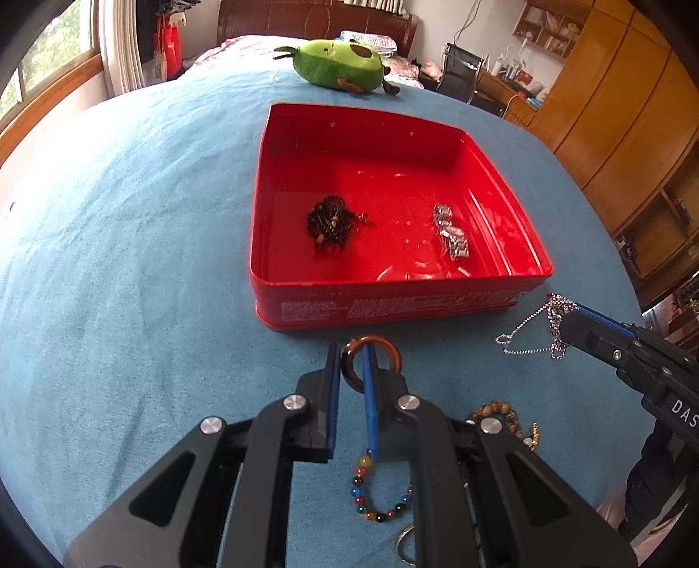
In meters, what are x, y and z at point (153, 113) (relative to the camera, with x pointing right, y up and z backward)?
(-0.364, 0.324, -0.315)

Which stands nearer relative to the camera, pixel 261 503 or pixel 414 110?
pixel 261 503

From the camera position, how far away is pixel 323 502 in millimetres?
141

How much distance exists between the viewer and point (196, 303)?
0.187m

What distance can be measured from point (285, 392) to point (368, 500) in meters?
0.101

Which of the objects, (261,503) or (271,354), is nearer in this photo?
(261,503)

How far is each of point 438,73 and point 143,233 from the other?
2.769 m

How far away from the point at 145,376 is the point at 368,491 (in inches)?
7.23

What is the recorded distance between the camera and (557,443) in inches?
7.41

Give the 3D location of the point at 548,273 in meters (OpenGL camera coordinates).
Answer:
(0.175, 0.013, -0.191)

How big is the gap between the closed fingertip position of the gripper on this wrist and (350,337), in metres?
0.073

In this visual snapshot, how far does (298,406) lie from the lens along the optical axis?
7.8 centimetres

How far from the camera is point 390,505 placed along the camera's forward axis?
0.147 metres

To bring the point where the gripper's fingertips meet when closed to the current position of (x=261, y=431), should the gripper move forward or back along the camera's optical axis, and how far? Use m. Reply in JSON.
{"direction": "back", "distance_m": 0.064}

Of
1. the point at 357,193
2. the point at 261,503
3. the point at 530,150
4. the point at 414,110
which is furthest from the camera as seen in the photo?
the point at 530,150

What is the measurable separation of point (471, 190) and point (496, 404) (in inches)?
10.14

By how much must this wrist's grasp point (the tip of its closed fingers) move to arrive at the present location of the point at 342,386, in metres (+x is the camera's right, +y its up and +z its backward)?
(-0.005, -0.035, -0.053)

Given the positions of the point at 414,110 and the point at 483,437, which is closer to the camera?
the point at 483,437

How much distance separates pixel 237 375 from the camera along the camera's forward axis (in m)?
0.171

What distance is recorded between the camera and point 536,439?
18.1 centimetres

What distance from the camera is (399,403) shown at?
79 mm

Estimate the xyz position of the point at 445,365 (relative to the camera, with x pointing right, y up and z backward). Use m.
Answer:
(0.079, -0.064, -0.207)

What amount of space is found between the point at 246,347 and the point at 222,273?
6.7 centimetres

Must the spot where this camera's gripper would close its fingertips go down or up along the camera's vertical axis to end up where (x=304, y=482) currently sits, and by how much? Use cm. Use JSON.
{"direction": "down", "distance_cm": 9.7}

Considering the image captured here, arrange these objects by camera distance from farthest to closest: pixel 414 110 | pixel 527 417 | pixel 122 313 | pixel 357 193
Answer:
pixel 414 110 → pixel 357 193 → pixel 527 417 → pixel 122 313

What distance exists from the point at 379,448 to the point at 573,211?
2.128 feet

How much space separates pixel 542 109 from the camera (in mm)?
1323
